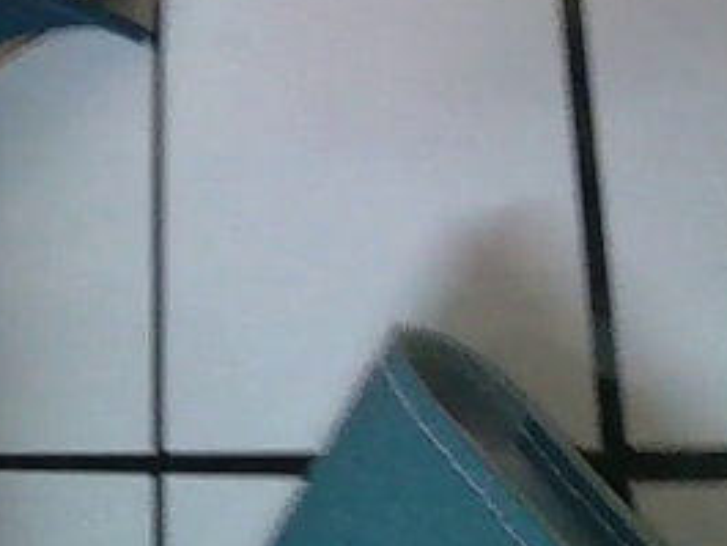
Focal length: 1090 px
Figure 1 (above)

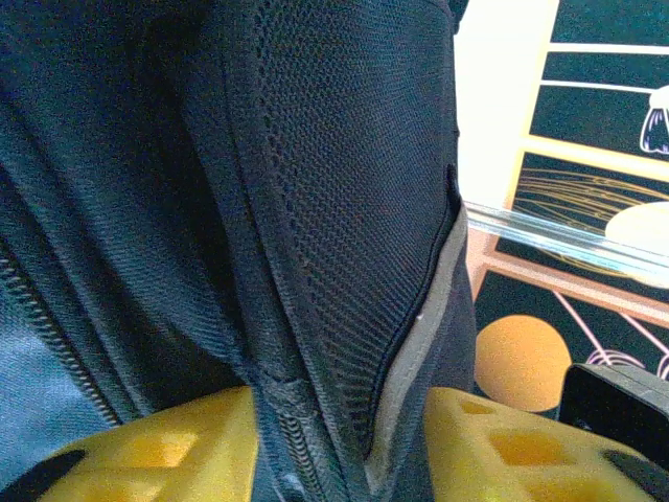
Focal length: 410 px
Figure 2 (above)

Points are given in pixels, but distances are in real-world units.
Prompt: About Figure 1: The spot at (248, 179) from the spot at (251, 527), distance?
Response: Approx. 0.058 metres.

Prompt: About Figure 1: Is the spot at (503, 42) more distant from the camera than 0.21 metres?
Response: No.

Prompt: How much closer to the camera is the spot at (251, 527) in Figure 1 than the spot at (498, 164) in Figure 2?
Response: 0.529 metres.

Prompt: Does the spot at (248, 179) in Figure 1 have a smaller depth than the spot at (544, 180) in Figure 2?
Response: Yes.

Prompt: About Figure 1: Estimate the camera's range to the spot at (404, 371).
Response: Approx. 0.134 metres.

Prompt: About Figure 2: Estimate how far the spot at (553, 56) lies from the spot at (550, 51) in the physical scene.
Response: Approx. 0.008 metres.

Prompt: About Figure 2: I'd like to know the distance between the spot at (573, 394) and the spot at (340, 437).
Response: Approx. 0.094 metres.

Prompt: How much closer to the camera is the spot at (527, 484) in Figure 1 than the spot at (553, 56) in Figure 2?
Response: 0.349 metres.

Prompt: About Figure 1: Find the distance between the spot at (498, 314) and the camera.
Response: Approx. 0.146 metres.

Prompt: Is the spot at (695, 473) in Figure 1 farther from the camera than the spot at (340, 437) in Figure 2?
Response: Yes.

